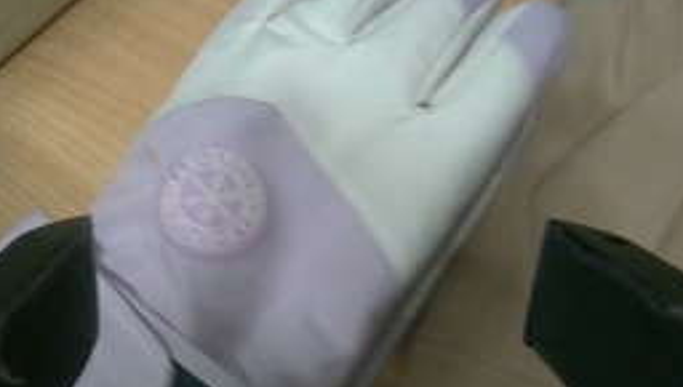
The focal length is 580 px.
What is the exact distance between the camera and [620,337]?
0.081 meters

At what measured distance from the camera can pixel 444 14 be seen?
183 mm

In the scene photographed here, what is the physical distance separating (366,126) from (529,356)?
8.6cm

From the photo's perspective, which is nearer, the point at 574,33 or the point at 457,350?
the point at 457,350

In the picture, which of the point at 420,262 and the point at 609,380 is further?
the point at 420,262

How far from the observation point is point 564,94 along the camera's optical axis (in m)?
0.239

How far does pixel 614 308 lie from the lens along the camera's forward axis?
0.271 feet

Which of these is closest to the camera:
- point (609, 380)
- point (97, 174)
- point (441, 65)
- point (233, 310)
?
point (609, 380)

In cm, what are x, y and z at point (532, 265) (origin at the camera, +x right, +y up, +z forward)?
(6.3, -2.4, 20.4)

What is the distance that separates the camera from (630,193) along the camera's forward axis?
20.7cm

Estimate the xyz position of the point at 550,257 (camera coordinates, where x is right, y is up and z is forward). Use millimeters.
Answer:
(32, -10, 96)

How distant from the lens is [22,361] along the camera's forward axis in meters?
0.064

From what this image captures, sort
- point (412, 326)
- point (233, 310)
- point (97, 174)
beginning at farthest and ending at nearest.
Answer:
point (97, 174) → point (412, 326) → point (233, 310)

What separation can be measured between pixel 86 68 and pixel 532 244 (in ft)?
0.743

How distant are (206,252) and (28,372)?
0.273ft

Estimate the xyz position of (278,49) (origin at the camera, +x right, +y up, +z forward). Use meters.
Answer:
(-0.020, 0.044, 0.180)

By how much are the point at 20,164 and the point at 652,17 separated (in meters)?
0.276

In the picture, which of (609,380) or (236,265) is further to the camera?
(236,265)

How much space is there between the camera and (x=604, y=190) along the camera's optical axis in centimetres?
21.0

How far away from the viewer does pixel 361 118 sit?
0.556 ft

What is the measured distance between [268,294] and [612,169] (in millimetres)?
130

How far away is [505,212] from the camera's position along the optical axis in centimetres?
22.0

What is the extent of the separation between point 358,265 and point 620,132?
116 mm
